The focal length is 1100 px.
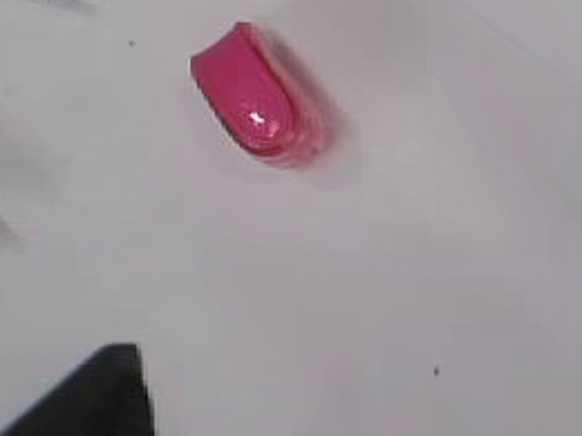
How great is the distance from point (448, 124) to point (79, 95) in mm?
105

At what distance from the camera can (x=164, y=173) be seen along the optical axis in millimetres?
317

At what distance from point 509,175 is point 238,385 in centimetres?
9.5

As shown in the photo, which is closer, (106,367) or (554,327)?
(106,367)

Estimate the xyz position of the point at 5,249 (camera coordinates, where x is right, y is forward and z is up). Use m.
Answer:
(-0.080, 0.328, -0.008)

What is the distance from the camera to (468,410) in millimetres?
301

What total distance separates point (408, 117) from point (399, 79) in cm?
1.1

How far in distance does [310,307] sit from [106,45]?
9.4cm

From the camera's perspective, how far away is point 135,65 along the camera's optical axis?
318 mm

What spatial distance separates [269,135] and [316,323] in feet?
0.207

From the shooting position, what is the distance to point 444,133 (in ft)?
0.984

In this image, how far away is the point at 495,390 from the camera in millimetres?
299

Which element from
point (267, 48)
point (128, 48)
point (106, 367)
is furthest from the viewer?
point (128, 48)

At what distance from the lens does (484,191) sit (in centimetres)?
29.8

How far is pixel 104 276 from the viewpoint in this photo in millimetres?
322

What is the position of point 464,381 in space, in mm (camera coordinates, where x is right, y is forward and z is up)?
(47, 301, -45)

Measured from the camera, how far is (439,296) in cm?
30.2

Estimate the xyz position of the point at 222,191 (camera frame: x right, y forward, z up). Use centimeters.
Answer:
(-1.9, 31.4, 0.8)

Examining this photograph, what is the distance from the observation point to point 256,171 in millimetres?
312

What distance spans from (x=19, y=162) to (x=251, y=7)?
80 millimetres

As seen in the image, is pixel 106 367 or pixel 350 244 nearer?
pixel 106 367

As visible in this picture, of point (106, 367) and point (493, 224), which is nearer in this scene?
point (106, 367)

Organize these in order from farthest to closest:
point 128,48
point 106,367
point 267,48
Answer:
point 128,48, point 267,48, point 106,367
